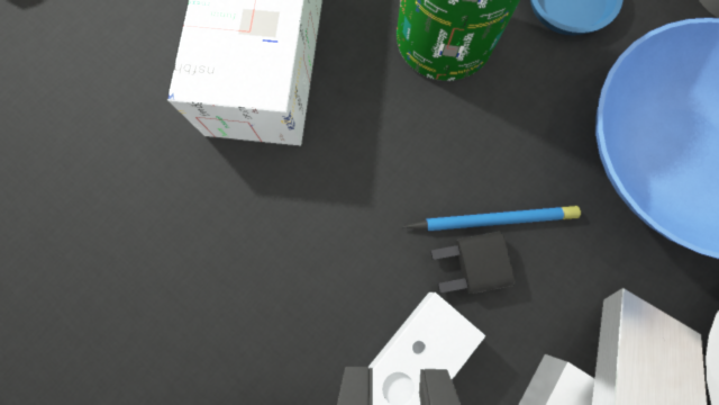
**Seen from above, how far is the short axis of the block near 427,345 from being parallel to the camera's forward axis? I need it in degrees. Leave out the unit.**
49

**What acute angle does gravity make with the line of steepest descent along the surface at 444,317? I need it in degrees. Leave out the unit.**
90

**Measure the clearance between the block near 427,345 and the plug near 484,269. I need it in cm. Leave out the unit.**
0.4

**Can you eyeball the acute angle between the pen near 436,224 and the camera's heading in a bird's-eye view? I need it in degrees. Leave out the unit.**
88

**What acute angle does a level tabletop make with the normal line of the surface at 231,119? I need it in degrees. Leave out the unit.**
0

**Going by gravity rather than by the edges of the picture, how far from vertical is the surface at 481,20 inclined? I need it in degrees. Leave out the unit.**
0

